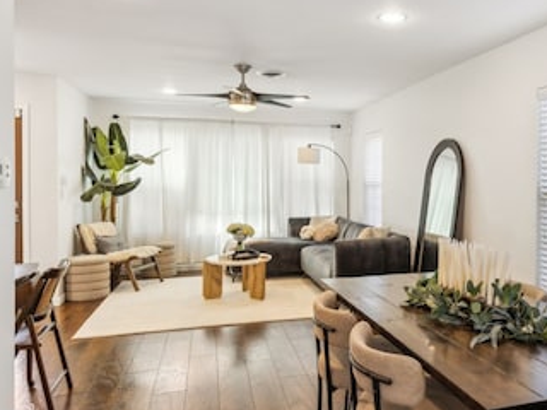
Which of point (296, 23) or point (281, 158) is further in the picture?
point (281, 158)

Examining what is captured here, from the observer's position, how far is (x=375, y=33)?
3621mm

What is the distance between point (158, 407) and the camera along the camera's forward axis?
3262 mm

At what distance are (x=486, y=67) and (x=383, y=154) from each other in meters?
2.74

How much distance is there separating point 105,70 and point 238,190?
9.70 feet

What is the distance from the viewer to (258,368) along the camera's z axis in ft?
12.4

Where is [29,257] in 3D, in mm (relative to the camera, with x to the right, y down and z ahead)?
(-2519, 536, 6043)

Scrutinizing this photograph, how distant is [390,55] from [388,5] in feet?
4.22

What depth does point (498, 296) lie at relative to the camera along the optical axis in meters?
1.97

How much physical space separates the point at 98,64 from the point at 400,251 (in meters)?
3.62

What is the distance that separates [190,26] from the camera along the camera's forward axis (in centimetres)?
377

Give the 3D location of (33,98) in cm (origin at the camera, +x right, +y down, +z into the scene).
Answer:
(-247, -117, 589)

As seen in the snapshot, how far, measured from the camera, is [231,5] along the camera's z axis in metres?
3.24

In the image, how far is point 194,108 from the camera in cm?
784

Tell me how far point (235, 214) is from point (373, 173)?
7.48ft

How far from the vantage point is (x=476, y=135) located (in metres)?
4.08

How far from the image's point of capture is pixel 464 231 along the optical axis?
14.0ft

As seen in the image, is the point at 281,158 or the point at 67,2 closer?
the point at 67,2

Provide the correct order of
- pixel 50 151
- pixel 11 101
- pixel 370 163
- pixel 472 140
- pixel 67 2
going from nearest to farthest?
pixel 11 101 → pixel 67 2 → pixel 472 140 → pixel 50 151 → pixel 370 163

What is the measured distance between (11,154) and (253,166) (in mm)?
6236

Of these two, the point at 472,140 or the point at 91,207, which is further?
the point at 91,207

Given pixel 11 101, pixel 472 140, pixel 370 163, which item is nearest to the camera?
pixel 11 101

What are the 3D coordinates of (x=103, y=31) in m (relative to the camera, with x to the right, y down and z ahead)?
(-1.25, -1.34, 4.07)
